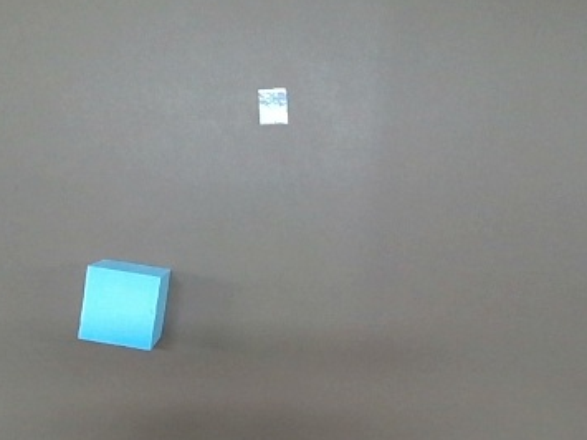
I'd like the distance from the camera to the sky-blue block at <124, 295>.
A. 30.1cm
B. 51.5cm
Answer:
B
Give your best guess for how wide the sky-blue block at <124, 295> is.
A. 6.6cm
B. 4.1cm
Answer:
A
